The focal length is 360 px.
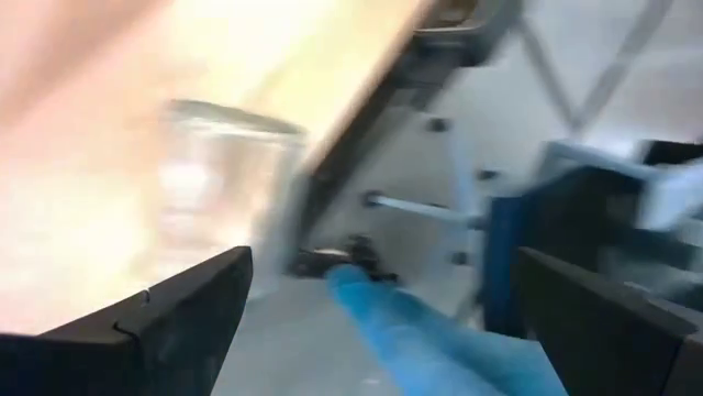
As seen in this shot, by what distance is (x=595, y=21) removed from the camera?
180.0 centimetres

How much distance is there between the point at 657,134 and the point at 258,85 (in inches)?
128.20

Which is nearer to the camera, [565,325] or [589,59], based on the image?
[565,325]

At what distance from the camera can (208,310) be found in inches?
3.18

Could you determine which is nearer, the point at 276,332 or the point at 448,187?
the point at 276,332

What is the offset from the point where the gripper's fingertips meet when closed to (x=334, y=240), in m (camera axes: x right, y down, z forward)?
(-0.075, 0.112, 1.088)

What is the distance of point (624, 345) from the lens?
68 millimetres

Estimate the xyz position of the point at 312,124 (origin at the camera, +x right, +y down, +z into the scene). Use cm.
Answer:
(-2.4, -4.5, 21.0)

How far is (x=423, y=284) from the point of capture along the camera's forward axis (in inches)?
57.52

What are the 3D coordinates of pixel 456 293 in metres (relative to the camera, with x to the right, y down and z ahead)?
(0.459, 0.410, 1.589)

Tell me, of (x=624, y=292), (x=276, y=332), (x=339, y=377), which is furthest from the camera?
(x=339, y=377)

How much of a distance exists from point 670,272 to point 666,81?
6.948 feet

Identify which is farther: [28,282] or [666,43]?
[666,43]

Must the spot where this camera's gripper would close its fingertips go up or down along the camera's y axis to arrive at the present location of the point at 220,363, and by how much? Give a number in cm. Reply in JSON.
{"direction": "down", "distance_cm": 2.1}

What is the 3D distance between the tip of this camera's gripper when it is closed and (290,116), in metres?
0.124

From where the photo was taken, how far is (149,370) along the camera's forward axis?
2.41 inches

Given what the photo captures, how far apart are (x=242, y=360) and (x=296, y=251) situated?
3.444 feet

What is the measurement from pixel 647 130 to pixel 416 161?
2.133 metres

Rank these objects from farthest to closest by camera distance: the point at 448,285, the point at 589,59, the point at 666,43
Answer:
the point at 666,43, the point at 589,59, the point at 448,285

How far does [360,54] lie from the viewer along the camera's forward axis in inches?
8.44

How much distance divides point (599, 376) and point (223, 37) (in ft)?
0.634

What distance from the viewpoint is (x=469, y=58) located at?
198 millimetres

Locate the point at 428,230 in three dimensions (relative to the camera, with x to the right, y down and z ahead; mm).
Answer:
(294, 114, 1394)

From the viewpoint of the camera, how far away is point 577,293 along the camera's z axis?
0.262ft

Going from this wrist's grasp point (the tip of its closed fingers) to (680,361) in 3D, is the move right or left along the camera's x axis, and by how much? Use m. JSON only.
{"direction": "right", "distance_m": 0.044}

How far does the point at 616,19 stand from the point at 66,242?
8.294 feet

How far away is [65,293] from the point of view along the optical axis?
16.8 cm
